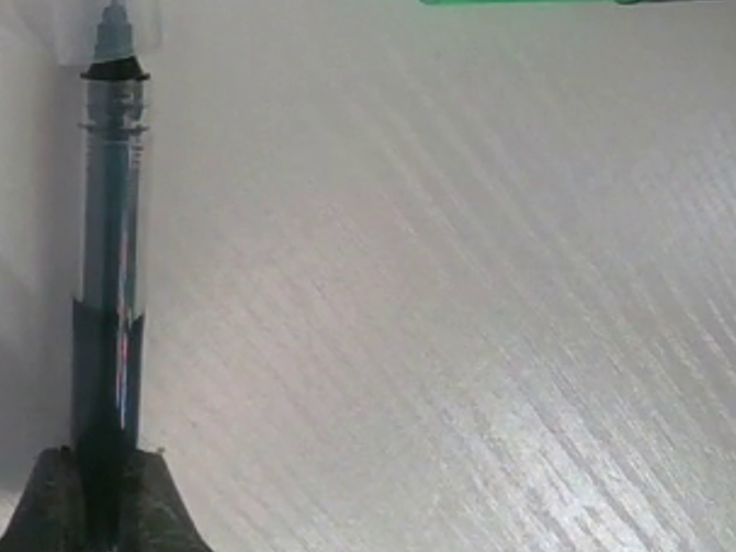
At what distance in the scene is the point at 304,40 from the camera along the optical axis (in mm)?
146

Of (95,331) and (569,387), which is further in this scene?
(569,387)

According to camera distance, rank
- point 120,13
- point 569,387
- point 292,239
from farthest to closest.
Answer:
point 569,387
point 292,239
point 120,13

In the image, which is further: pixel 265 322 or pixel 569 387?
pixel 569 387

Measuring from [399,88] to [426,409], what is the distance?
51 mm

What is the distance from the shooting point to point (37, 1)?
0.128 meters

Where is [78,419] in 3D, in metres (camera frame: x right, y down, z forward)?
(-0.041, 0.020, 0.142)

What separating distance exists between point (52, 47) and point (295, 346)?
57 millimetres

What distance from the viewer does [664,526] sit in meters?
0.206

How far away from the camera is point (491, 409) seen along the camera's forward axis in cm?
17.9

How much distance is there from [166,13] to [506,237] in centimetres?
6.5

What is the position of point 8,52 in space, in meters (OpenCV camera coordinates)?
(-0.045, -0.029, 0.127)

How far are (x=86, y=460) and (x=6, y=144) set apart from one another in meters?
0.044

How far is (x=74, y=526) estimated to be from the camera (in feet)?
0.361

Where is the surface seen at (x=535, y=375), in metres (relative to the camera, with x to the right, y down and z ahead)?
(0.026, 0.017, 0.181)

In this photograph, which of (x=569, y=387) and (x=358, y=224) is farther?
(x=569, y=387)

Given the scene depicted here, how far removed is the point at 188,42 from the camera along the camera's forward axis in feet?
0.454

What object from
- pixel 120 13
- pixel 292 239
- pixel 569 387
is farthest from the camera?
pixel 569 387

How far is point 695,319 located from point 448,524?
0.054 m

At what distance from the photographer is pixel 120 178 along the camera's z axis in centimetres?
13.6

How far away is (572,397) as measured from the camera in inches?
7.33

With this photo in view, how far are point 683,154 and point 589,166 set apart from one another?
18 millimetres

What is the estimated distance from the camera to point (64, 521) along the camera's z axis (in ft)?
0.360
